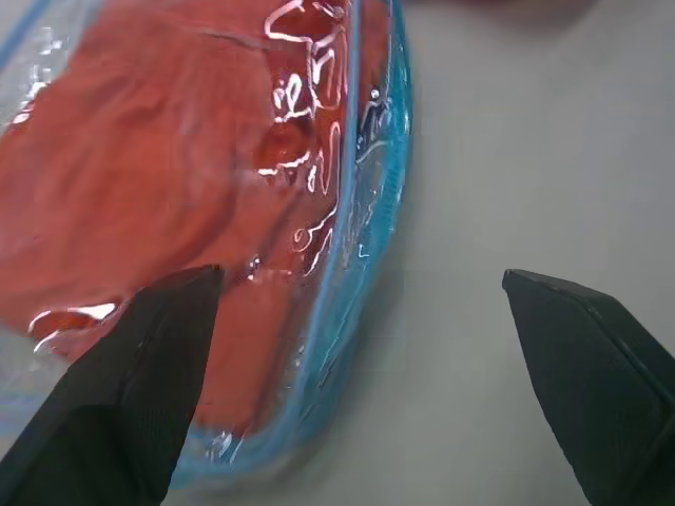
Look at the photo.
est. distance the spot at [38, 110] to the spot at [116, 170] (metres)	0.052
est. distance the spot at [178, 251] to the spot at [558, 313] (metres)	0.122
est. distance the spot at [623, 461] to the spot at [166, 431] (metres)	0.072
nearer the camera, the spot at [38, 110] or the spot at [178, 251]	spot at [178, 251]
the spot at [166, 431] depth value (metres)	0.068
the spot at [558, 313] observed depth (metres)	0.080
